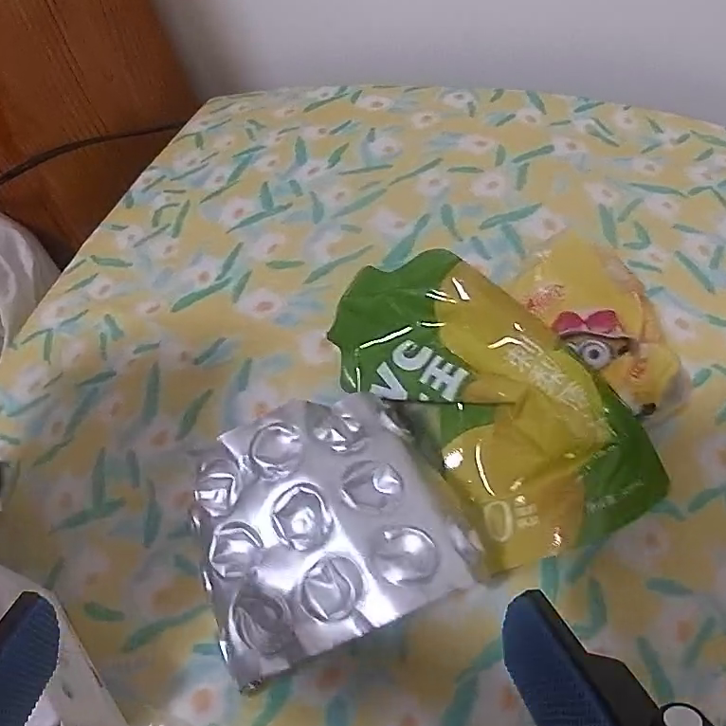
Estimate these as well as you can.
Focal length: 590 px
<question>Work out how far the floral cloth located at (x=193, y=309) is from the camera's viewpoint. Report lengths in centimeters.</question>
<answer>24.8 centimeters</answer>
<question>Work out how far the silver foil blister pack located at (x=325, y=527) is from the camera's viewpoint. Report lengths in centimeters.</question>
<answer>15.0 centimeters</answer>
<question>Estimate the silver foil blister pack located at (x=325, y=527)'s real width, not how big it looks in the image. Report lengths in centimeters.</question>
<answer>7.1 centimeters</answer>
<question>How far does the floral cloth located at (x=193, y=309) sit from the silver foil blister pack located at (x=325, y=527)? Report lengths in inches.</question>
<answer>5.3 inches</answer>
